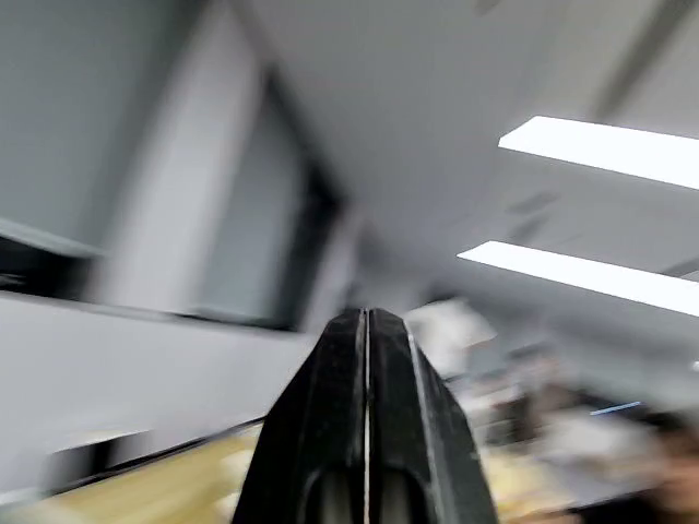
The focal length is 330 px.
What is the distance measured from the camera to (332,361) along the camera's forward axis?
0.07 metres

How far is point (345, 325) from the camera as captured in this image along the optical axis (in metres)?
0.08

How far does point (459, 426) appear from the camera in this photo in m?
0.06

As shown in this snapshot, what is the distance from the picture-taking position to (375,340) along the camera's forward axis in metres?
0.07

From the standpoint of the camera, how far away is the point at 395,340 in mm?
72
